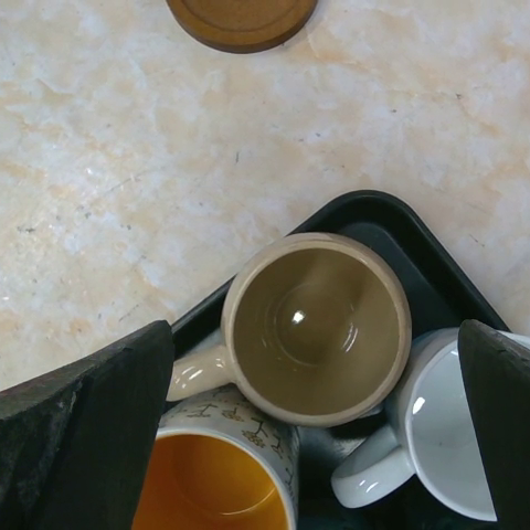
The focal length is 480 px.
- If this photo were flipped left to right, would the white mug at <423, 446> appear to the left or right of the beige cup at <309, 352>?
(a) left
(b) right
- (a)
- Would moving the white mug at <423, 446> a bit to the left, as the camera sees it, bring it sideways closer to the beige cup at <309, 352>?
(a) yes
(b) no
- (a)
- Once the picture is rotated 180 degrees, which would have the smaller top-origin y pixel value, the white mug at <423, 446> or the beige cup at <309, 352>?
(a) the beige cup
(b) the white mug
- (b)
